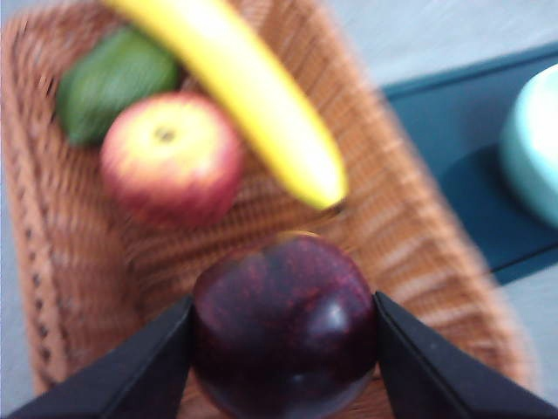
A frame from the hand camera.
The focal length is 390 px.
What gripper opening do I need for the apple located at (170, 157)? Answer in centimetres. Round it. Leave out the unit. 7
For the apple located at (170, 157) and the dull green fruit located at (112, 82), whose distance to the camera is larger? dull green fruit
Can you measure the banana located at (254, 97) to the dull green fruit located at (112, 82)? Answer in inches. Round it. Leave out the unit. 3
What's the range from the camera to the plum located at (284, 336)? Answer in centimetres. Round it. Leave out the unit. 9
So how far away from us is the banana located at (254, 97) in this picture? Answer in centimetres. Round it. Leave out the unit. 22
